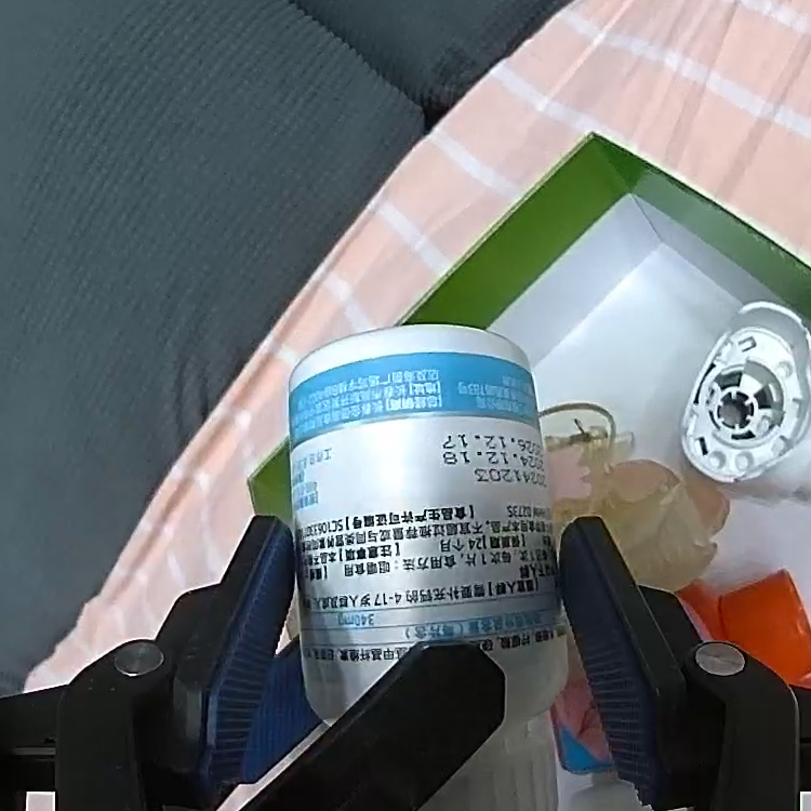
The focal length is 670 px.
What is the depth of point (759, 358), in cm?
16.8
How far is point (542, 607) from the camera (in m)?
0.103
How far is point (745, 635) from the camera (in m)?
0.144
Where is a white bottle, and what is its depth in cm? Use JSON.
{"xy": [422, 500], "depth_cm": 10.0}
